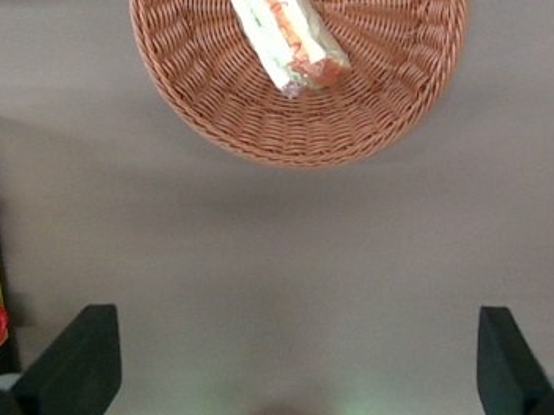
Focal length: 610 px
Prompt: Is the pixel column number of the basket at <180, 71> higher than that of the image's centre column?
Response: no

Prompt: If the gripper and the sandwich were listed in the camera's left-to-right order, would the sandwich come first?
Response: yes

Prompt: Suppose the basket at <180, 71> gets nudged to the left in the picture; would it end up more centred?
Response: no

